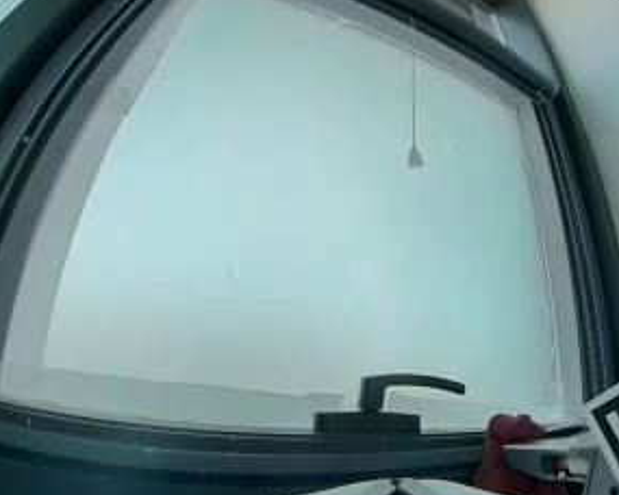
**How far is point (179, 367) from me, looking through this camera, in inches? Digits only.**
12.3

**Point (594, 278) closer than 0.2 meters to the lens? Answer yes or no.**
No.

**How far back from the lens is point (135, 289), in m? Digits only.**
0.337

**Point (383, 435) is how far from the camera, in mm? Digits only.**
281

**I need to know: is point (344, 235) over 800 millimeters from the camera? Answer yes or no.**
No.

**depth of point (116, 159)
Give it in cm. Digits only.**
39.3

